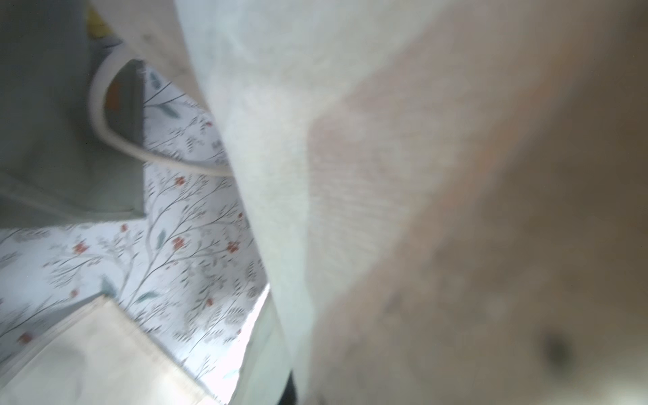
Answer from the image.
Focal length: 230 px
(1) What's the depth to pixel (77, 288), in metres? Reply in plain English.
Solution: Pixel (77, 288) lies at roughly 0.277 m from the camera.
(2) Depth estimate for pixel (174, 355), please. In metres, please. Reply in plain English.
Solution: The picture puts pixel (174, 355) at a depth of 0.301 m.
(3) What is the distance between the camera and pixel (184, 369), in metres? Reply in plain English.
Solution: Measured from the camera, pixel (184, 369) is 0.301 m away.
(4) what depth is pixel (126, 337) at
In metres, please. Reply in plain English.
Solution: Pixel (126, 337) is at a depth of 0.279 m.
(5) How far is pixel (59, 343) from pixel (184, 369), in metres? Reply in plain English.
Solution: Pixel (184, 369) lies at a distance from pixel (59, 343) of about 0.134 m.
